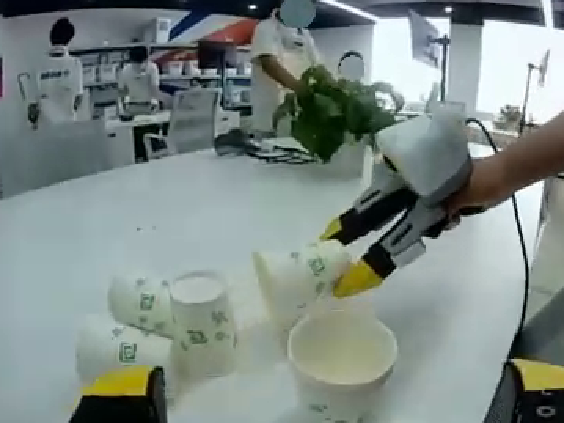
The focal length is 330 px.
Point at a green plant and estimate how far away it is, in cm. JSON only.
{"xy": [330, 110], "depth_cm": 83.7}
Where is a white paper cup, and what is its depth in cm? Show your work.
Position in the image: (296, 277)
Edge pixels: (264, 298), (337, 280)
Size in pixels = √((337 - 264)² + (298 - 280)²) = 75 px
Actual size ≈ 7.4 cm
Distance from the camera = focal length · actual size / size in pixels = 330 · 7.4 / 75 = 32.6 cm
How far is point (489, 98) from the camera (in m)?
4.814
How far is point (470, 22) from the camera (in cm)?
467.3
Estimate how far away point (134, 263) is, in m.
0.453
